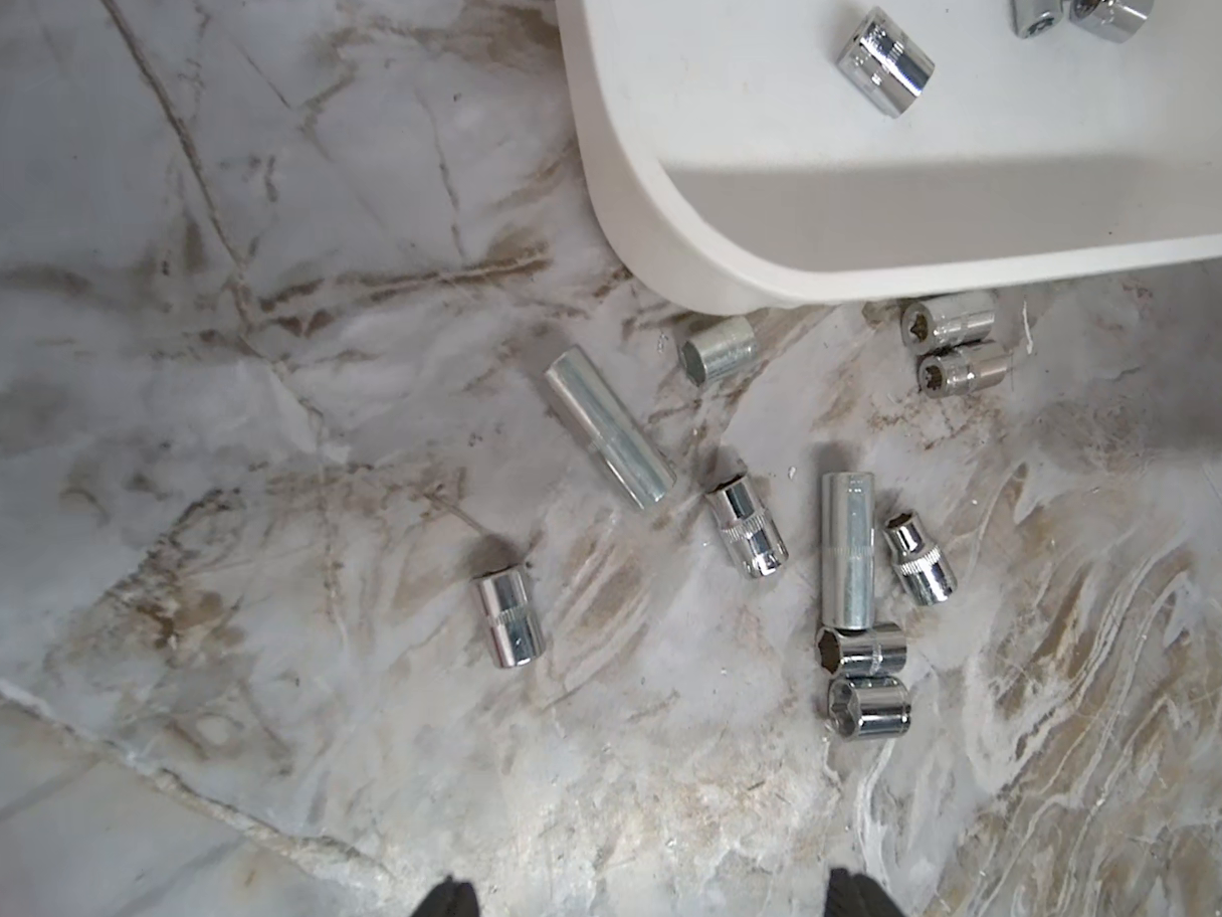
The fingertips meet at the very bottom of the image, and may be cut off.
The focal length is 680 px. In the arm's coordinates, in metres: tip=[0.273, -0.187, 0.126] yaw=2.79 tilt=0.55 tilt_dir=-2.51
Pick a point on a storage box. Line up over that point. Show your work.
Storage box: pixel (957, 210)
Where the gripper would land: (534, 702)
Offset right in the image ≈ 0.145 m
Offset up in the image ≈ 0.151 m
Image right, in the arm's axes = (cos(yaw), sin(yaw)) = (cos(2.79), sin(2.79)) = (-0.939, 0.344)
Image up, in the arm's axes = (-sin(yaw), cos(yaw)) = (-0.344, -0.939)
Move = offset right × image right + offset up × image up = 0.145 × (-0.939, 0.344) + 0.151 × (-0.344, -0.939) = (-0.188, -0.092) m
Goal = tip + move = (0.273, -0.187) + (-0.188, -0.092) = (0.085, -0.279) m
Length of the move = √((-0.188)² + (-0.092)²) = 0.209 m
Lined up to begin with (within 0.02 m)? 0.209 ≥ 0.02, so no
